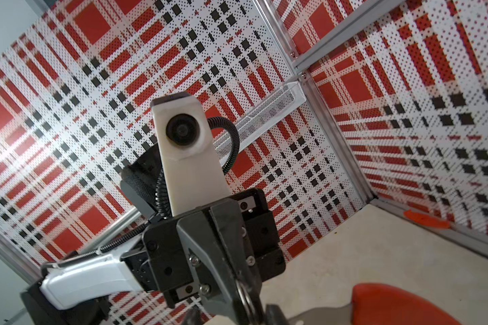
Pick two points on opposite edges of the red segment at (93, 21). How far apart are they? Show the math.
Physical size ≈ 6.6 cm
Endpoints: (82, 30), (102, 15)
Size in pixels = √((102 − 82)² + (30 − 15)²) = 25 px
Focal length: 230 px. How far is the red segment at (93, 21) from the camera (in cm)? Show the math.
Distance from the camera = focal length × physical size ÷ size in pixels = 230 × 6.6 ÷ 25 = 60.7 cm
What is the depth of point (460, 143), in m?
0.39
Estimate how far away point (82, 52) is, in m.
0.62
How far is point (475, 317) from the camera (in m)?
0.36
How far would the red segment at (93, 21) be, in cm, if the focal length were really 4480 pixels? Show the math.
Distance from the camera = focal length × physical size ÷ size in pixels = 4480 × 6.6 ÷ 25 = 1182.7 cm
